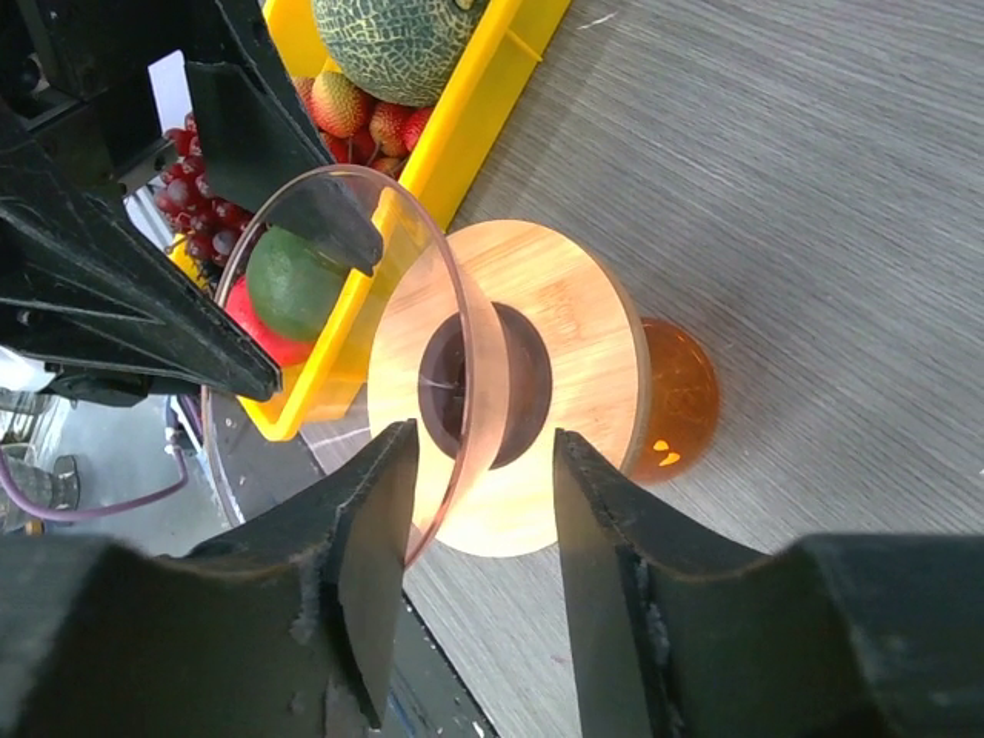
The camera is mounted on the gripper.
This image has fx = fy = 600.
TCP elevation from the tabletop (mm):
192
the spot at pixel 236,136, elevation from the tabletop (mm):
203
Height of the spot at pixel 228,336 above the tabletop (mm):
220
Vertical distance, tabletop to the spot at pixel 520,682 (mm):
0
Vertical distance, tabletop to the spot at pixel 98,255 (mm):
252
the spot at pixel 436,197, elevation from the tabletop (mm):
32
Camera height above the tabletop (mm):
311
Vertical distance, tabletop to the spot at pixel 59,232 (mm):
261
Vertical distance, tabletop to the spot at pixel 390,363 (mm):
141
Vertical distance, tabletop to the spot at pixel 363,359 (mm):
147
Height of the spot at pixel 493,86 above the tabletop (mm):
32
